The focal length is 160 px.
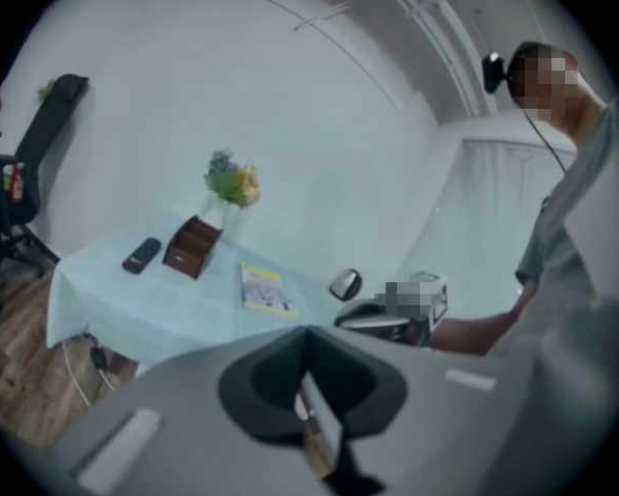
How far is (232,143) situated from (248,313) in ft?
2.42

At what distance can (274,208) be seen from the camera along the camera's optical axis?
79.4 cm

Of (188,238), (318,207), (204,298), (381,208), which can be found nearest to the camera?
(204,298)

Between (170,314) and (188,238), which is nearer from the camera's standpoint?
(170,314)

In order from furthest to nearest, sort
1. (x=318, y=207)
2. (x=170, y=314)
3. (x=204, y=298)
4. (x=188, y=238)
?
(x=318, y=207) → (x=188, y=238) → (x=204, y=298) → (x=170, y=314)

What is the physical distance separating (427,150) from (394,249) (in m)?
0.98

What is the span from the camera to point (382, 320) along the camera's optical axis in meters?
0.19

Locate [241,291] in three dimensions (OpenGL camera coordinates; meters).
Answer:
(-0.212, -0.134, -0.451)

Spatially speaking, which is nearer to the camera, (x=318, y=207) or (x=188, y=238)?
(x=188, y=238)

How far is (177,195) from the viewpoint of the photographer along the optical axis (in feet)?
1.93

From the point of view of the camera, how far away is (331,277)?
3.580ft

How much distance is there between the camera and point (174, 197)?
584mm

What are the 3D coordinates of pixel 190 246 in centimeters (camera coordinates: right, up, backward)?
(-32.7, 0.5, -36.6)

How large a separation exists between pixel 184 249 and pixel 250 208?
1.449 feet

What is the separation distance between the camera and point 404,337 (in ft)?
0.65

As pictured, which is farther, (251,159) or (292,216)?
(292,216)

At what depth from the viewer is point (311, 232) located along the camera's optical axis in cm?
91.8

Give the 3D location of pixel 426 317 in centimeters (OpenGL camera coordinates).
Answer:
(16.5, -9.6, -18.0)

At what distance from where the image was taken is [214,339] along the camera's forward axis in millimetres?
248

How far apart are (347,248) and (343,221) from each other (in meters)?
0.20

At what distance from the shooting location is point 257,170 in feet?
2.30

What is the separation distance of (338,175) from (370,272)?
2.265 feet

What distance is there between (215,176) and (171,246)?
0.28 metres
